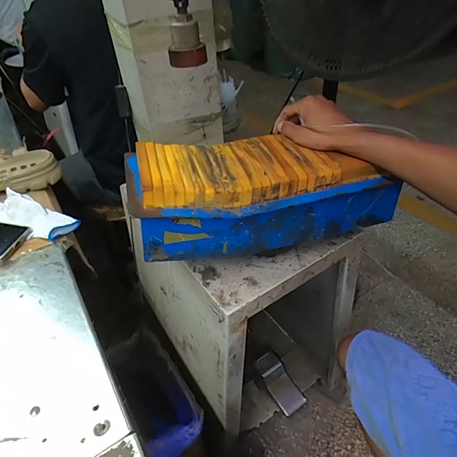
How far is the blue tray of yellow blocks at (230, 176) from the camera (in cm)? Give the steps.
Opposite edges: (126, 200), (402, 184)
True size ≈ 42.2 cm
Size in the image = √((402 - 126)² + (200 - 184)²) = 276 px
Focal length ≈ 340 px
Depth = focal length · true size / size in the image = 340 · 42.2 / 276 = 52.0 cm
